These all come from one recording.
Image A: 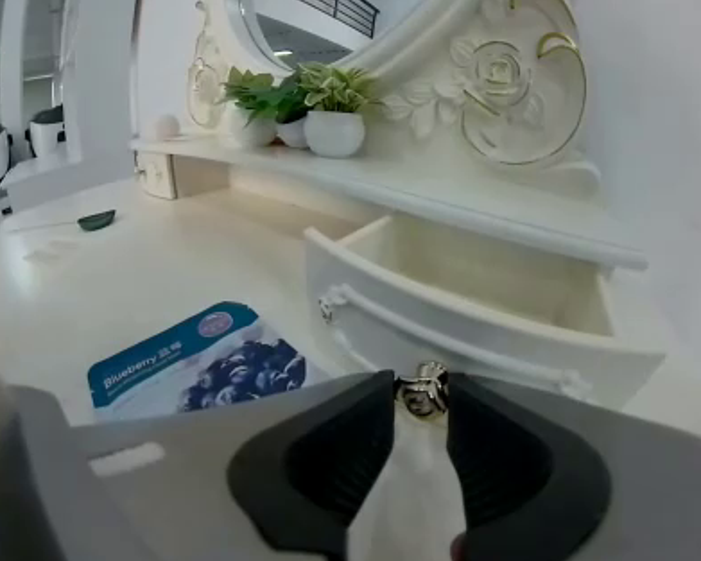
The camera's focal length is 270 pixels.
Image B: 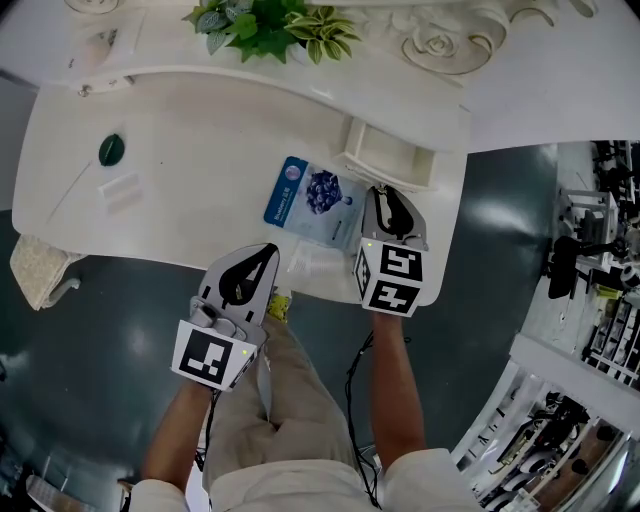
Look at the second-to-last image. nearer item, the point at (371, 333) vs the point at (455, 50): The point at (371, 333).
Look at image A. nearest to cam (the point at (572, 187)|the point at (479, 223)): The point at (479, 223).
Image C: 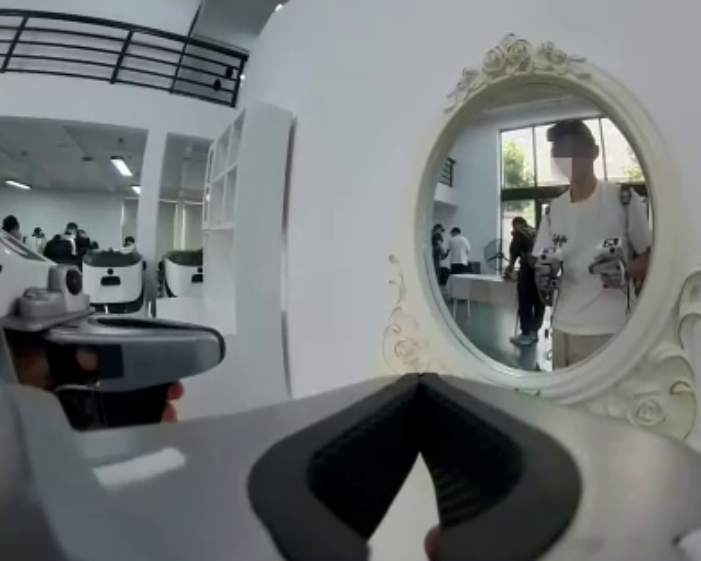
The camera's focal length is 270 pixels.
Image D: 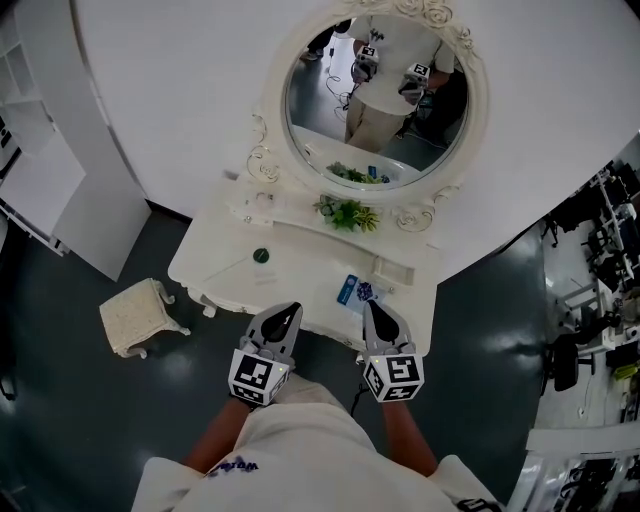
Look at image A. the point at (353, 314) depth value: 13.5 cm.
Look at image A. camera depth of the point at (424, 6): 17.6 cm.
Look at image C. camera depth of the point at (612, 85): 22.5 cm.
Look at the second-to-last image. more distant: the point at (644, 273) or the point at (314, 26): The point at (314, 26).
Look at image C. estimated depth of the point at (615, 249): 29.0 cm.
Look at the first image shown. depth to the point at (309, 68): 22.6 cm.
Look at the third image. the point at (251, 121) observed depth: 127.7 cm.
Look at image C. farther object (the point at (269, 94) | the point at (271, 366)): The point at (269, 94).
